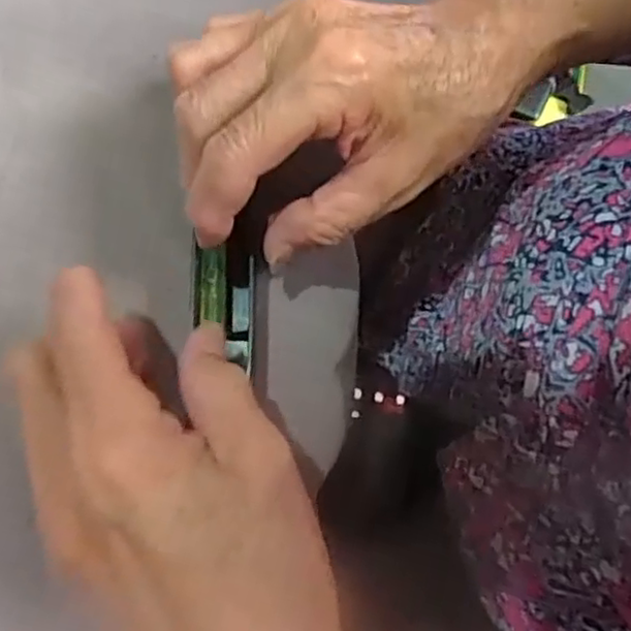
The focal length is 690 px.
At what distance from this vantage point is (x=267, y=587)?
0.174 meters

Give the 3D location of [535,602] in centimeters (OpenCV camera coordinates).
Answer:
(8.5, 11.0, 28.1)

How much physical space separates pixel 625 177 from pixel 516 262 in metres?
0.057

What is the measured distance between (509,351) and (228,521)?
15.5 centimetres

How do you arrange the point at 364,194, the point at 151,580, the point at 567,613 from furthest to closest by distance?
the point at 567,613 → the point at 364,194 → the point at 151,580

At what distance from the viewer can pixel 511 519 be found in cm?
28.1

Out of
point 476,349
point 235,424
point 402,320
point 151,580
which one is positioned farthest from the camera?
point 402,320

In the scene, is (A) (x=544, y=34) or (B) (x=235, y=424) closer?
(B) (x=235, y=424)

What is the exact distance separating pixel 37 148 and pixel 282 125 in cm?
14.2

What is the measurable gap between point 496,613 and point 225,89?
0.768 ft

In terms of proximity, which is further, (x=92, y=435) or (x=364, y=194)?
(x=364, y=194)

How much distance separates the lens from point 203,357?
0.226 metres

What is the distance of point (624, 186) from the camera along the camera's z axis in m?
0.291

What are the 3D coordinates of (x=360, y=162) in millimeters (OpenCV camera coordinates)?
(15, -52, 229)

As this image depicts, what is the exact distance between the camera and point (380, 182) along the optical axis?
230 mm

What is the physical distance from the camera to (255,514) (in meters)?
0.184

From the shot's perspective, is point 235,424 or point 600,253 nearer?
point 235,424

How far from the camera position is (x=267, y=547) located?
0.181 meters

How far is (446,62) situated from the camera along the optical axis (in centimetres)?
21.8

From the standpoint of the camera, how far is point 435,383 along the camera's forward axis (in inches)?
13.32

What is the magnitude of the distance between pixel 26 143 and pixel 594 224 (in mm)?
244

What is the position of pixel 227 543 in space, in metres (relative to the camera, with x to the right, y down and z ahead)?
(-0.022, 0.056, 0.174)

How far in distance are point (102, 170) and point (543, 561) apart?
0.782ft
